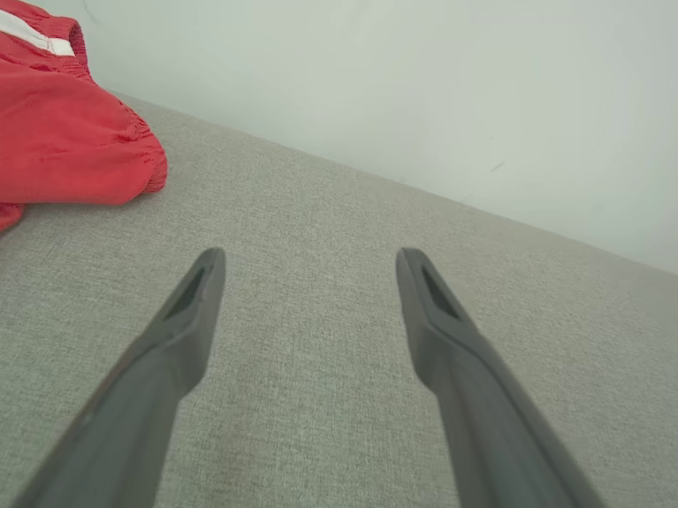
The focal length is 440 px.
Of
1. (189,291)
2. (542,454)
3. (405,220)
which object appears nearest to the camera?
(542,454)

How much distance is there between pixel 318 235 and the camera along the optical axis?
0.307 m

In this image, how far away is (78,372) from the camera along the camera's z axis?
182mm

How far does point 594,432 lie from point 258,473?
204 mm

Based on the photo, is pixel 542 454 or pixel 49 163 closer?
pixel 542 454

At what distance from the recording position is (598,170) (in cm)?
62.6

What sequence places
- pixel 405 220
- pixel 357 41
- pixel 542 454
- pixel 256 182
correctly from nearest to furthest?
pixel 542 454, pixel 256 182, pixel 405 220, pixel 357 41

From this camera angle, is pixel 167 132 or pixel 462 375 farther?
pixel 167 132

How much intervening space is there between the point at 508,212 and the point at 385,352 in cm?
48.5

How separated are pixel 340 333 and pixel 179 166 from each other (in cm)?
17.3

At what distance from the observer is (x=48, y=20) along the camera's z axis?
280 millimetres

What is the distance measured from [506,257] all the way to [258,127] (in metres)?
0.351

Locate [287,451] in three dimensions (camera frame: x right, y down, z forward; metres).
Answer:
(-0.023, 0.086, 0.195)

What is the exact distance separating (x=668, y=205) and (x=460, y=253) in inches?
19.63

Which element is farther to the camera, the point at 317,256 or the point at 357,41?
the point at 357,41

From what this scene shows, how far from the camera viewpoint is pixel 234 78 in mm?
521

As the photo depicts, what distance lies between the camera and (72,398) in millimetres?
176

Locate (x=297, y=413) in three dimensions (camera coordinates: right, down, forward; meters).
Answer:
(-0.020, 0.074, 0.208)

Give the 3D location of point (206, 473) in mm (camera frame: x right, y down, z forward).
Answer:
(-54, 88, 178)

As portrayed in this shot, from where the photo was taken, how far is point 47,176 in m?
0.215

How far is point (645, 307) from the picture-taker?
1.412ft

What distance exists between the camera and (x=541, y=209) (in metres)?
0.665

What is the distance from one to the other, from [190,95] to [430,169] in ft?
1.119
